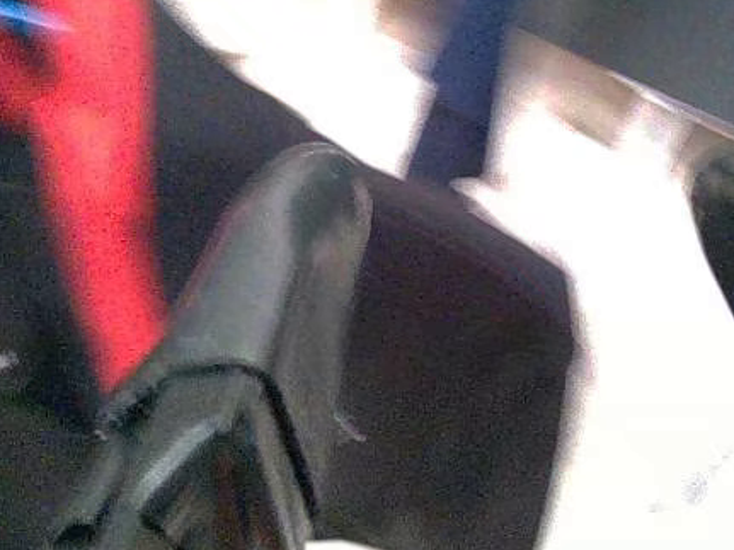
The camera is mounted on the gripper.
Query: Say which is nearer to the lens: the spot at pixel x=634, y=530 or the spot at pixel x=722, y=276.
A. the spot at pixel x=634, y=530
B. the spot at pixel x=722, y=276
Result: B
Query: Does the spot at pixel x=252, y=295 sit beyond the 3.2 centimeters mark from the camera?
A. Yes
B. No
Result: A
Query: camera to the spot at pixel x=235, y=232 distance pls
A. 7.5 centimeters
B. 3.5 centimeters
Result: A
